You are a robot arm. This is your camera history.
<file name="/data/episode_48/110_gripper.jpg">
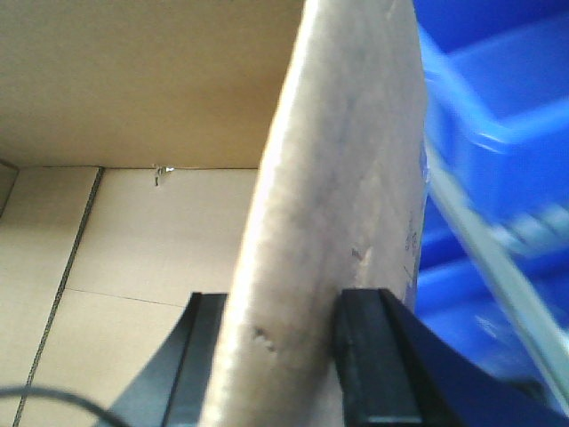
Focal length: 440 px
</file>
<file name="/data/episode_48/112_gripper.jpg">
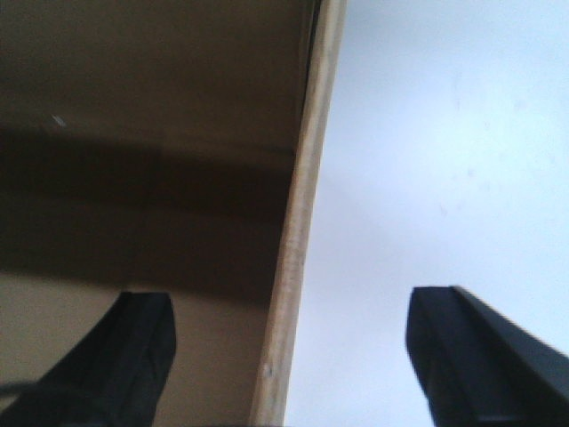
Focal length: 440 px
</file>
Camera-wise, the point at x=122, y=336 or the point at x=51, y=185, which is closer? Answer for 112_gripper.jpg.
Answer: The point at x=122, y=336.
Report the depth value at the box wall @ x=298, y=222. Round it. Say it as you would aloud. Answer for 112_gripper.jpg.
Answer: Twelve centimetres.
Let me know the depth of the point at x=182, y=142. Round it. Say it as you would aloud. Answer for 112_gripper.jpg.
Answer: Forty-two centimetres.
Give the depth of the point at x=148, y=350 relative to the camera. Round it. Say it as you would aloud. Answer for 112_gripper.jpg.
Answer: Ten centimetres.
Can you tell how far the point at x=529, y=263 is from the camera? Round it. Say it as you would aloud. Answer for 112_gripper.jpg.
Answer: Forty-two centimetres.
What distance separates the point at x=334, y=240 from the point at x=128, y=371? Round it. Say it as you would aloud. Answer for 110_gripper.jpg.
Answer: Thirty centimetres.
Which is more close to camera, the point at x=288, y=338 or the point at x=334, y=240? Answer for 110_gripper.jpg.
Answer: The point at x=288, y=338.
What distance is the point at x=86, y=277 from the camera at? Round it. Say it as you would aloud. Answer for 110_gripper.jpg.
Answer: Thirty-nine centimetres.
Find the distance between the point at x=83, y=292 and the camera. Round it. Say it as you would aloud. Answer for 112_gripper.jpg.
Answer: Thirty-six centimetres.
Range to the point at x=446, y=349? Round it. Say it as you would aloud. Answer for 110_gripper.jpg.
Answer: Eight centimetres.
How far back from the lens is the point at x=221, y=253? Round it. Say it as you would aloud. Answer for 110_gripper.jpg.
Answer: Thirty-five centimetres.
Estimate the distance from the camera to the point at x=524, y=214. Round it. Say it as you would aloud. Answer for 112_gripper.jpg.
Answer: Forty-three centimetres.
